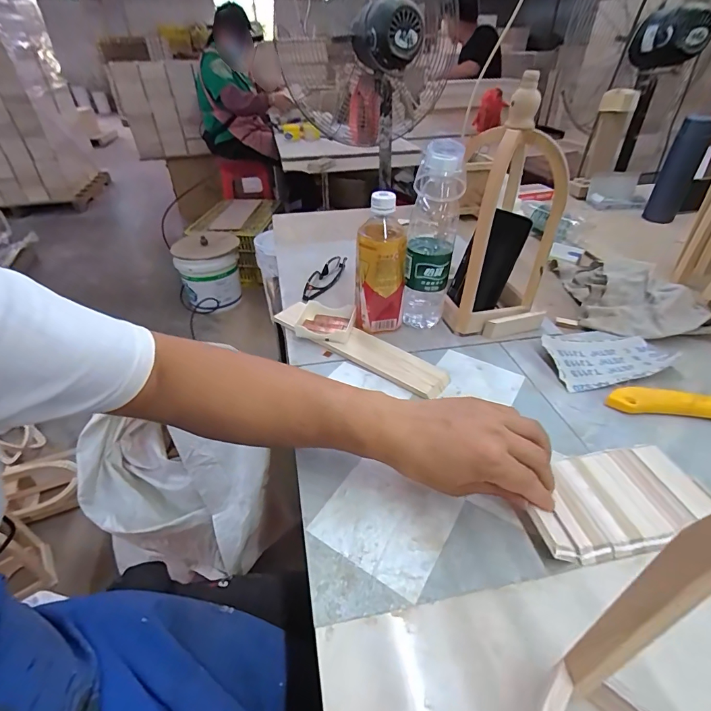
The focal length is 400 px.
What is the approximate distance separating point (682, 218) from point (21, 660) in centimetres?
130.7

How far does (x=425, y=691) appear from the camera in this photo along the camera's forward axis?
0.832 feet

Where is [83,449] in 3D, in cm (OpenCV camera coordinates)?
(-47.2, 16.3, 68.6)

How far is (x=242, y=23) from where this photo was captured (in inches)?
83.08

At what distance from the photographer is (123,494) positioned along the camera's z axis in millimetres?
710

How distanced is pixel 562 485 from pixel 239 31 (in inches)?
105.86

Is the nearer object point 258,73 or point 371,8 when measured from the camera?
point 371,8

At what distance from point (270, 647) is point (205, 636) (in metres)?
0.07

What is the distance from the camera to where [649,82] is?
3.933 ft

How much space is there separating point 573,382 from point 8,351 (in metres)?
0.56

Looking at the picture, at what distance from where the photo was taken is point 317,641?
276 millimetres

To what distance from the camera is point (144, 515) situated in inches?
27.92

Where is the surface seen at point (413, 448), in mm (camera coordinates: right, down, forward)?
(47, 75, 320)

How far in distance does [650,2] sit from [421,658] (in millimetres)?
1633

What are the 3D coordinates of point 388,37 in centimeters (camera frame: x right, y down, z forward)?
(8.2, -77.7, 96.6)

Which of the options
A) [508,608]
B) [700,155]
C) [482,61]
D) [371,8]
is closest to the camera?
[508,608]

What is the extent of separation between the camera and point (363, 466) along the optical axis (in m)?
0.40

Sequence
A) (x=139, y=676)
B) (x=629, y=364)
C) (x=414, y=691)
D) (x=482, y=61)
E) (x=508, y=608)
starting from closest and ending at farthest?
(x=414, y=691) → (x=508, y=608) → (x=139, y=676) → (x=629, y=364) → (x=482, y=61)

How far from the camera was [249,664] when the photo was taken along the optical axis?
36.8 cm

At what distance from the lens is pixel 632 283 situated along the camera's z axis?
0.61 meters

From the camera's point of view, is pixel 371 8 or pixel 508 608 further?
pixel 371 8

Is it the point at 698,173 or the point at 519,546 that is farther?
the point at 698,173

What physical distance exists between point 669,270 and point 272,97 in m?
2.19
